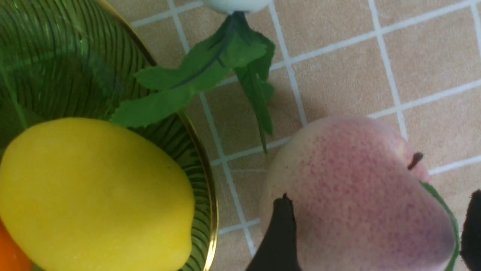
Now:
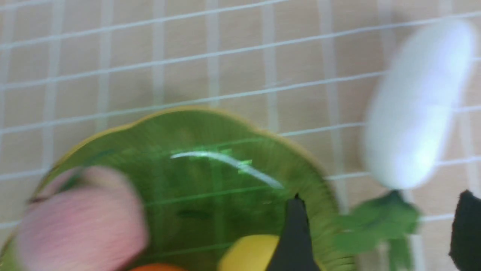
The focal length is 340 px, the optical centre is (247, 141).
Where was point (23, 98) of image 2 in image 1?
out of view
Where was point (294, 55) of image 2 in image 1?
out of view
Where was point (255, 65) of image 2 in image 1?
out of view
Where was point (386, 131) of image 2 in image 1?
out of view
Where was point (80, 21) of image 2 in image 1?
out of view
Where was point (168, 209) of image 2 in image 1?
out of view
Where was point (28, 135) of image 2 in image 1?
out of view
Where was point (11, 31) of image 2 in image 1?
out of view
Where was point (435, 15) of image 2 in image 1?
out of view
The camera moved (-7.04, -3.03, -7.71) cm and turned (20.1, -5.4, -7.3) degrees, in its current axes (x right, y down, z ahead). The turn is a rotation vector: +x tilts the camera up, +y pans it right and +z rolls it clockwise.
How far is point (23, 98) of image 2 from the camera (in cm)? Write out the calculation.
Same point in image 1: out of view, so can't triangulate
Depth by eye ≈ 30.4 cm
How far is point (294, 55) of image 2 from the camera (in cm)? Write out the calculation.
Same point in image 1: out of view, so can't triangulate
Depth by eye ≈ 28.4 cm
